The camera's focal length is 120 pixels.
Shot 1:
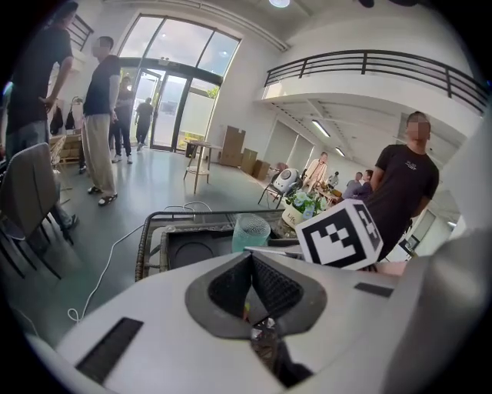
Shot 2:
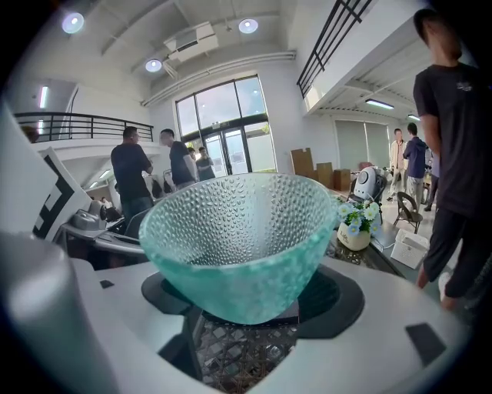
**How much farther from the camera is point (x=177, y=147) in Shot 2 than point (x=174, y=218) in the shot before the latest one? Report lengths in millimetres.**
1082 mm

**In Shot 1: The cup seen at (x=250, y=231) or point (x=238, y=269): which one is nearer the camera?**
point (x=238, y=269)

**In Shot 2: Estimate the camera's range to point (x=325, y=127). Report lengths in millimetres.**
3137 mm

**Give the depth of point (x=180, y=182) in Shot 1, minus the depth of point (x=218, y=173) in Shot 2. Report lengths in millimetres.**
-2367 mm

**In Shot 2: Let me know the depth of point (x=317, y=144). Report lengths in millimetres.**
3315 mm

